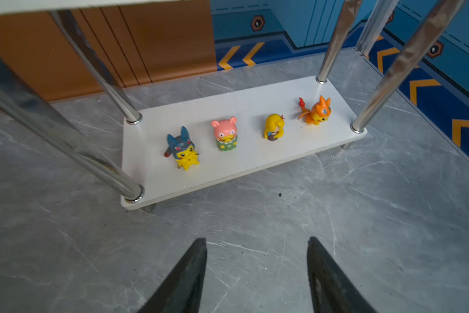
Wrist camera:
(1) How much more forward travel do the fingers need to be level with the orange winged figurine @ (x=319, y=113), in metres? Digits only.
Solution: 0.297
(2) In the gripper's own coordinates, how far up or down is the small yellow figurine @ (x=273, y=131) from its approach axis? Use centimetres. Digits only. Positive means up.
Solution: -6.6
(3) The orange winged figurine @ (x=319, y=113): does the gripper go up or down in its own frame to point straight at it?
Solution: down
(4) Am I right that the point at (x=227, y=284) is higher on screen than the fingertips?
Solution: no
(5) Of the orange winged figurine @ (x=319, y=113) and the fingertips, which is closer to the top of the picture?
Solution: the orange winged figurine @ (x=319, y=113)
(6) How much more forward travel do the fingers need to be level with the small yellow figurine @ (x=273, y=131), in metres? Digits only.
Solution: 0.275
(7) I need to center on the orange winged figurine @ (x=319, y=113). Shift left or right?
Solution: right
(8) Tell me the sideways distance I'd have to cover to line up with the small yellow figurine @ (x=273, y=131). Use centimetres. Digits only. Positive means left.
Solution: -3.7
